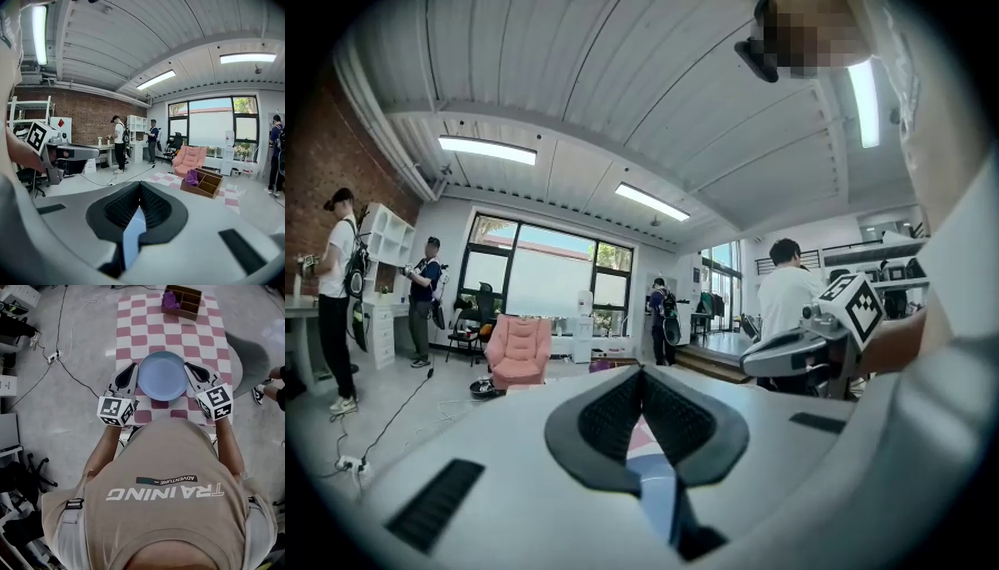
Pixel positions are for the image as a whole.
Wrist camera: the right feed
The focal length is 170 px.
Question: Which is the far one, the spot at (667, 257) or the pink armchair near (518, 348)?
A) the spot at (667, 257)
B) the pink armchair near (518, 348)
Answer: A

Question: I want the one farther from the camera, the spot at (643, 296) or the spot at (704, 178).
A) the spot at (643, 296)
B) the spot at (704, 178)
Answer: A

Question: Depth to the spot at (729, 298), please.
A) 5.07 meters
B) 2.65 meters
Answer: A

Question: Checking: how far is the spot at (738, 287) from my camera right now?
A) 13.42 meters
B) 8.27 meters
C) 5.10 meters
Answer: C

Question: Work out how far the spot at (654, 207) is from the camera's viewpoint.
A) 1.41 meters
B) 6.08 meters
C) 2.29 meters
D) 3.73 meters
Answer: C

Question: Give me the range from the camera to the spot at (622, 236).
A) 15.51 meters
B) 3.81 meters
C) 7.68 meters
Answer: B

